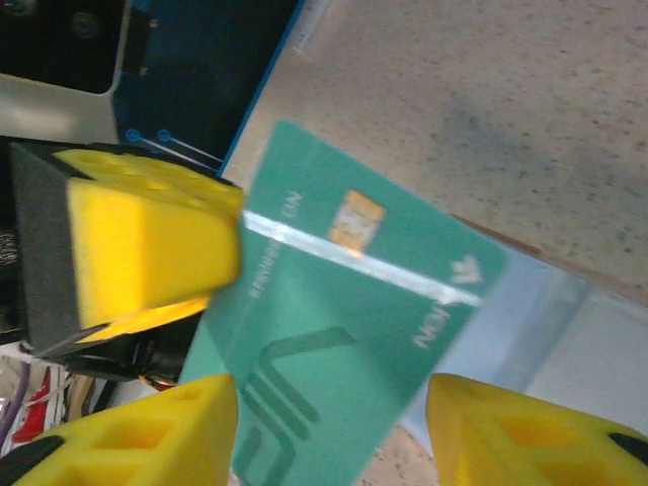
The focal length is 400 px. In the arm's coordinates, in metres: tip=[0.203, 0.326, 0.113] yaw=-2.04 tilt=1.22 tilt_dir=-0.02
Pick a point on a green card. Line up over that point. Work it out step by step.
Green card: pixel (344, 304)
Spot straight below the gripper: (331, 394)
Offset right in the picture: about 0.018 m
Offset up in the picture: about 0.014 m
Picture right, in the arm's axes = (cos(yaw), sin(yaw)) = (cos(-2.04), sin(-2.04)) = (-0.452, -0.892)
Picture up, in the arm's axes = (-sin(yaw), cos(yaw)) = (0.892, -0.452)
Move = offset right * picture right + offset up * picture up = 0.018 * (-0.452, -0.892) + 0.014 * (0.892, -0.452) = (0.004, -0.022) m
Target = tip + move = (0.203, 0.326) + (0.004, -0.022) = (0.207, 0.304) m
Distance to move = sqrt(0.004^2 + (-0.022)^2) = 0.022 m
Lined up to begin with (within 0.02 m)? 0.022 >= 0.02, so no
